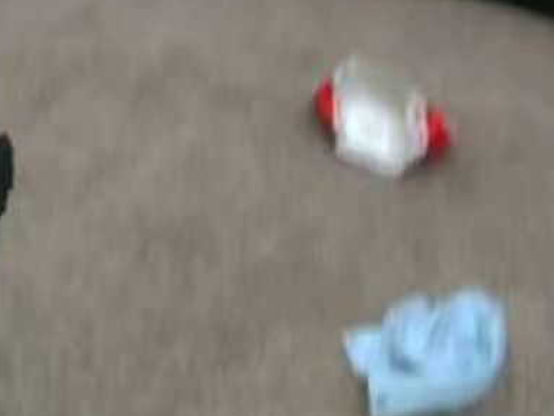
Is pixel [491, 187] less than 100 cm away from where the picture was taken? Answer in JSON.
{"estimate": true}
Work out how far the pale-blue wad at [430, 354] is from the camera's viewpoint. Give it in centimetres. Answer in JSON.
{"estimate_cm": 50.9}
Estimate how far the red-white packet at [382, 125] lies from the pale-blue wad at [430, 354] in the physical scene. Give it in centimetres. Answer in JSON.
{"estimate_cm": 26.8}
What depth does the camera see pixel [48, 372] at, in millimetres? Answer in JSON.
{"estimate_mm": 476}
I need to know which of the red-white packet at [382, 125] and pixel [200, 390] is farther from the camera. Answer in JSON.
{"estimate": "red-white packet at [382, 125]"}
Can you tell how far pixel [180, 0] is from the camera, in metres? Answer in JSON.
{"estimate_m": 0.987}
